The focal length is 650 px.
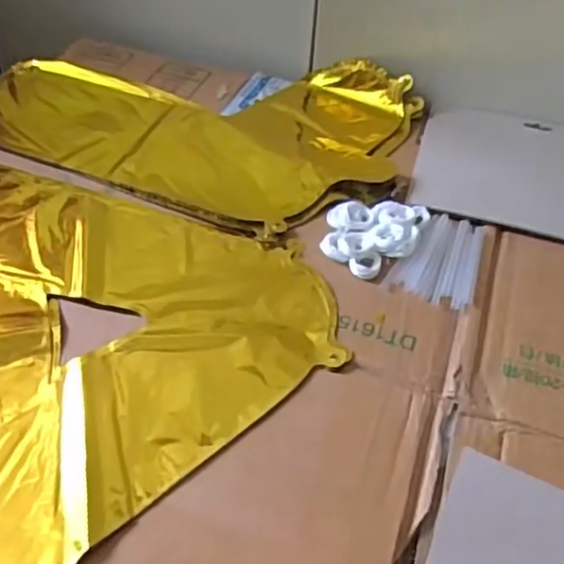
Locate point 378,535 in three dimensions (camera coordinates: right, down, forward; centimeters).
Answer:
(5.3, 14.1, 37.0)

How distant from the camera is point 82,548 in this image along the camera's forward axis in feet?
1.153

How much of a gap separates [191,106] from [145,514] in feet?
1.343

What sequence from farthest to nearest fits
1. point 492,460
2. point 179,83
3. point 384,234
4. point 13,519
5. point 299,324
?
point 179,83, point 384,234, point 299,324, point 492,460, point 13,519

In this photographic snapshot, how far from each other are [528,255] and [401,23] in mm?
336

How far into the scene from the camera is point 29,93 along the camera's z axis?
2.140 feet

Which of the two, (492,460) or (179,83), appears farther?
(179,83)

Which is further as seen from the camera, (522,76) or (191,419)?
(522,76)

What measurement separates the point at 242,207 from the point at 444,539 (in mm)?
294

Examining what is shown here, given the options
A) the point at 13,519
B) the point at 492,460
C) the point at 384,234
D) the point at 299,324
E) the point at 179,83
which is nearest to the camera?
the point at 13,519

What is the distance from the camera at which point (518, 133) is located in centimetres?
66.3

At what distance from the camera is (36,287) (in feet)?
1.547

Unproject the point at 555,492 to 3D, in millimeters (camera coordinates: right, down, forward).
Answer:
(159, 123, 394)

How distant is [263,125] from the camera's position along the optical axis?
621 millimetres

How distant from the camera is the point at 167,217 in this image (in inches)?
20.79

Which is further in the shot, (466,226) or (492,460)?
(466,226)

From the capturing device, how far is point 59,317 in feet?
1.493

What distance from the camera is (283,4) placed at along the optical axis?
3.473 ft

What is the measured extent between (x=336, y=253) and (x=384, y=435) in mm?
152

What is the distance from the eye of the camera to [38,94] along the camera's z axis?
65.2 cm

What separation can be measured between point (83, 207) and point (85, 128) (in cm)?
11.5

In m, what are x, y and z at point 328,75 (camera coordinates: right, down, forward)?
(0.048, -0.215, 0.677)

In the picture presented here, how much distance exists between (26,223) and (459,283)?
344 millimetres
